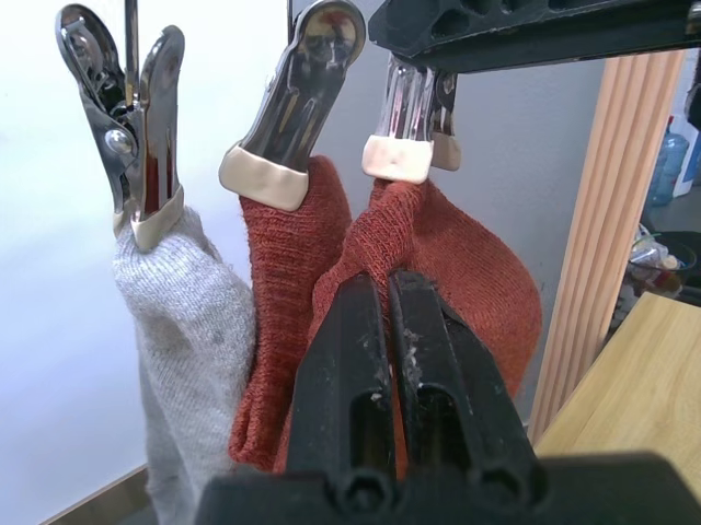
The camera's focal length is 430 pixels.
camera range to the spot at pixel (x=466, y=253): 5 inches.
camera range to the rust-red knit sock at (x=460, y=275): 5 inches.
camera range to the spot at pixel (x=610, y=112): 14 inches.
